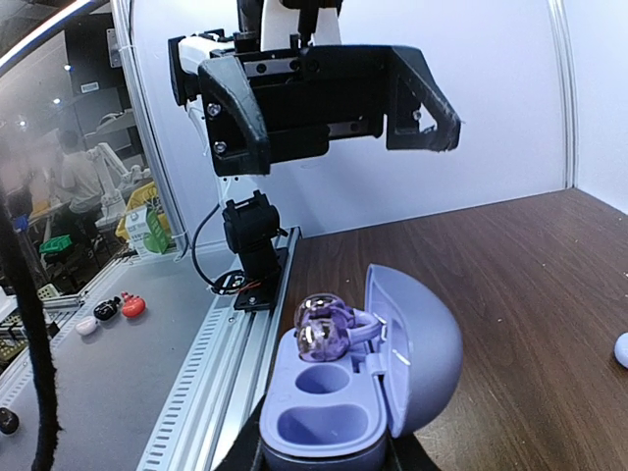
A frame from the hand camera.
[request] Can you tell how much farther the camera is from the surface at (435, 153) than from the surface at (83, 340)?
[reply] about 20.0 cm
[request] Which has the larger depth value, the surface at (43, 88) or the surface at (88, 364)?
[reply] the surface at (43, 88)
[request] What distance is the surface at (471, 365) from the camera at?
[reply] about 31.2 cm
